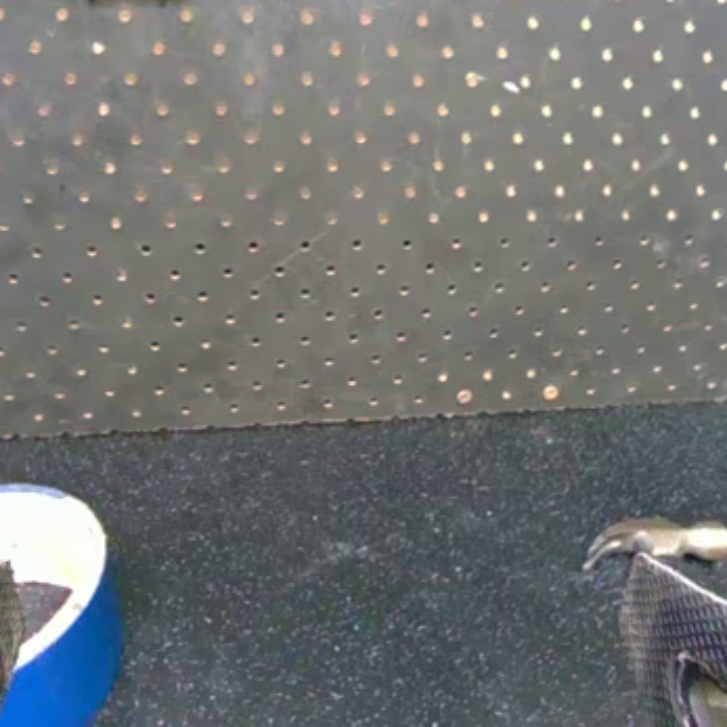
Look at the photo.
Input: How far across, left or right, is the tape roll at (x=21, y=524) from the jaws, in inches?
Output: 4.8 in to the left.
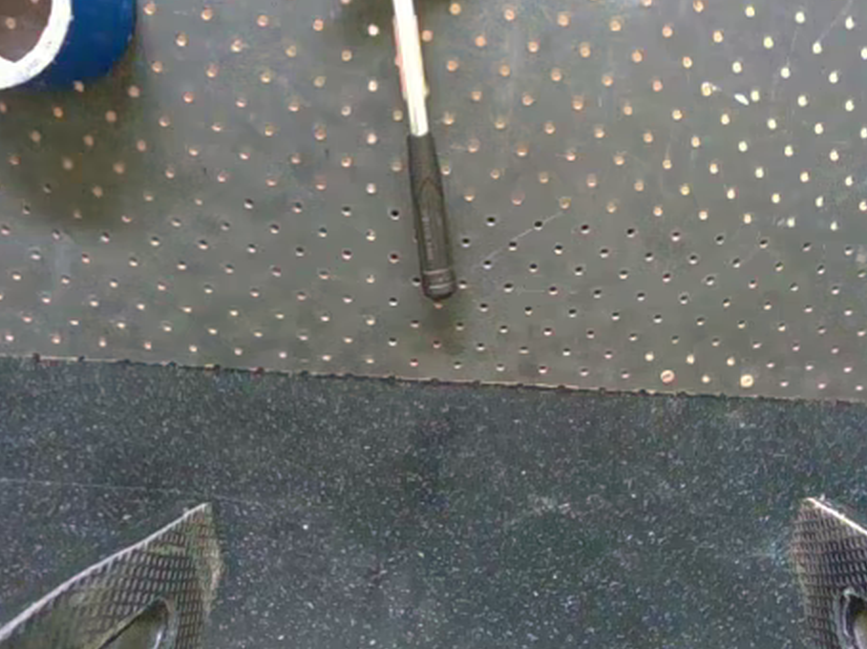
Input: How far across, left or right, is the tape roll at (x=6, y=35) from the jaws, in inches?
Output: 9.4 in to the left.
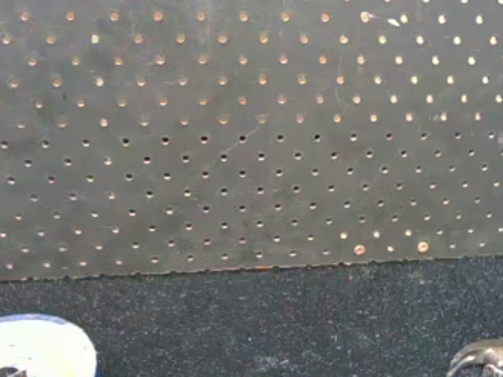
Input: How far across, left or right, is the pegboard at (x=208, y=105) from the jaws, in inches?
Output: 1.4 in to the left.
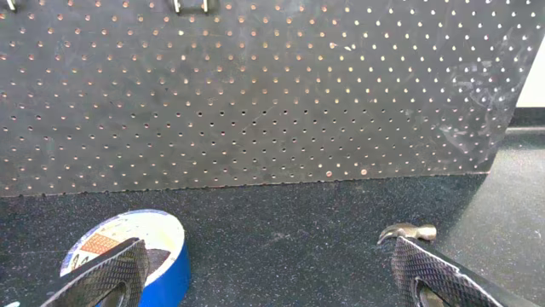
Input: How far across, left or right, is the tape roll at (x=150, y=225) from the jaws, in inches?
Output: 4.7 in to the left.
